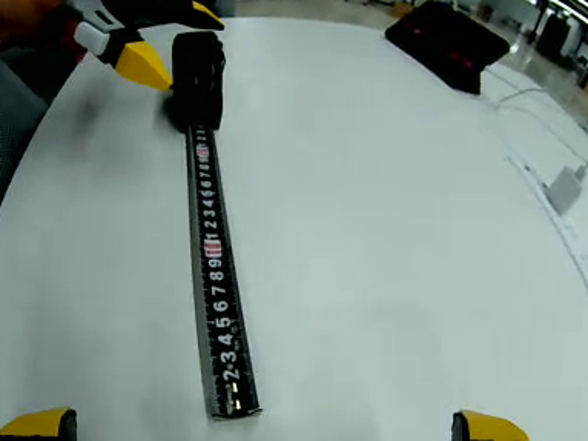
- If you measured from the camera, how much farther would pixel (x=403, y=191) be than pixel (x=237, y=397)?
- 0.131 m
- Checking: how far is pixel (x=211, y=412) from my camera right now?
- 0.146 m
- how far away is pixel (x=378, y=261) from the camera in this shot
- 0.222 m
- Tell me the distance between the camera and pixel (x=260, y=212).
- 0.234 m
- Can you tell me whether pixel (x=330, y=378) or pixel (x=68, y=202) is closer to the camera?
- pixel (x=330, y=378)
